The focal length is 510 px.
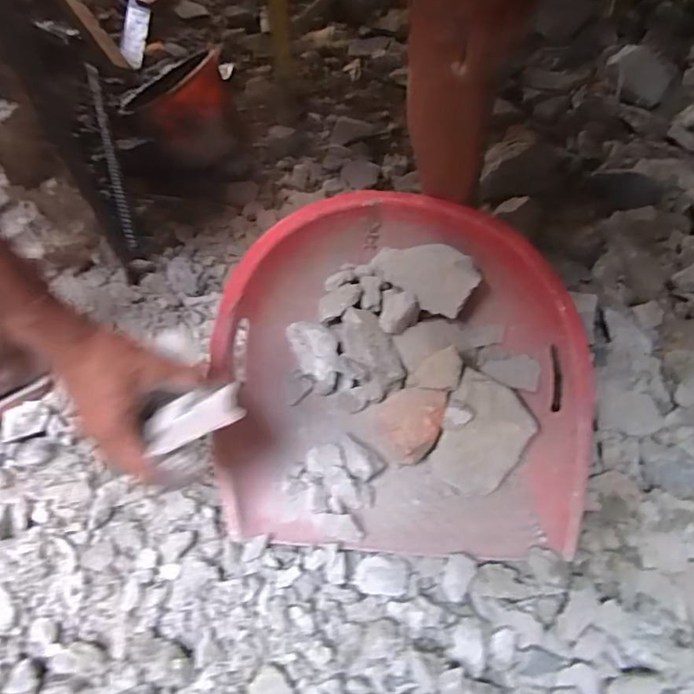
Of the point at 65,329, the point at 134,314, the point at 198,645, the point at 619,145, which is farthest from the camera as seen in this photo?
the point at 619,145

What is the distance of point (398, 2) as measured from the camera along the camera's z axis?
1571 millimetres

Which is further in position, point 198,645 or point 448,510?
point 448,510

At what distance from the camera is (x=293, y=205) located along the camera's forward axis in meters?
1.03

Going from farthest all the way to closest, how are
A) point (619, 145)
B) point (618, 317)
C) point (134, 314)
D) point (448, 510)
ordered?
point (619, 145) → point (618, 317) → point (134, 314) → point (448, 510)

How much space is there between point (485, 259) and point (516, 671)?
1.505 ft

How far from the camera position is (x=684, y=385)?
758mm

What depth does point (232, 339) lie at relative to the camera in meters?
0.58

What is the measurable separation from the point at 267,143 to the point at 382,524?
95.9 cm

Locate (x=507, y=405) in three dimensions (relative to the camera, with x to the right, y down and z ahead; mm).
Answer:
(186, 67, 583)

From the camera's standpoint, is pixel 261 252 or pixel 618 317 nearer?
pixel 261 252

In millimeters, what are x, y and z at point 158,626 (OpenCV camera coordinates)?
(-169, 252, 473)

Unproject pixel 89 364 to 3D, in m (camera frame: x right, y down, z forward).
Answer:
(-0.189, 0.012, 0.385)

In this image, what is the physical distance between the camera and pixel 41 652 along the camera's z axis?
1.539ft

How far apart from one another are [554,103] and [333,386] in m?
1.02

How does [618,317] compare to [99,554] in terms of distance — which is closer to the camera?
[99,554]

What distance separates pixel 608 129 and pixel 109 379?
123.4 cm

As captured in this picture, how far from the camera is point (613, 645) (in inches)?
20.22

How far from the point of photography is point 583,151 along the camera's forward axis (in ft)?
3.69

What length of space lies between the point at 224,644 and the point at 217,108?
3.054 feet

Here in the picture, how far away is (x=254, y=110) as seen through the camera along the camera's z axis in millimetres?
1235

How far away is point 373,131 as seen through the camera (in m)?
1.20

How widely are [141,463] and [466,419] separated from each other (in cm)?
33.8
